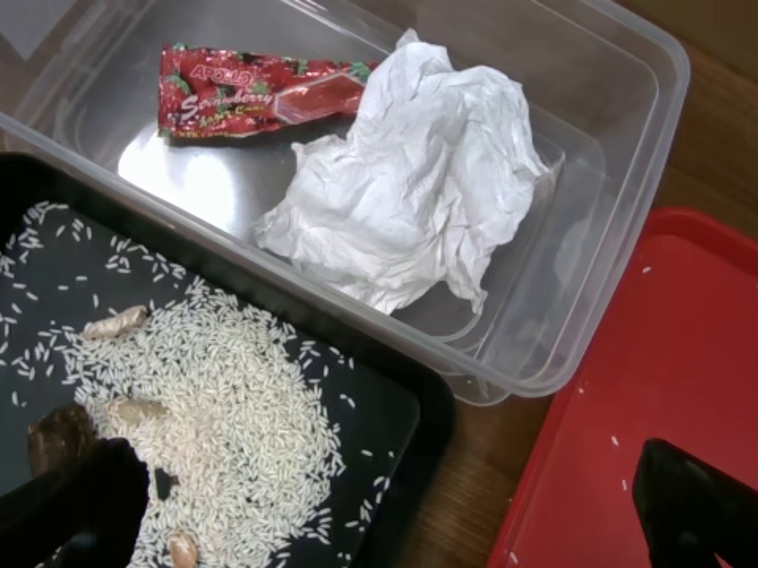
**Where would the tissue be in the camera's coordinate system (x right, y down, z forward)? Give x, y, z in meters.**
[0.004, -0.038, 0.266]

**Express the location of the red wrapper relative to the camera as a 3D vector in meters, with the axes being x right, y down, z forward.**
[-0.092, -0.113, 0.301]

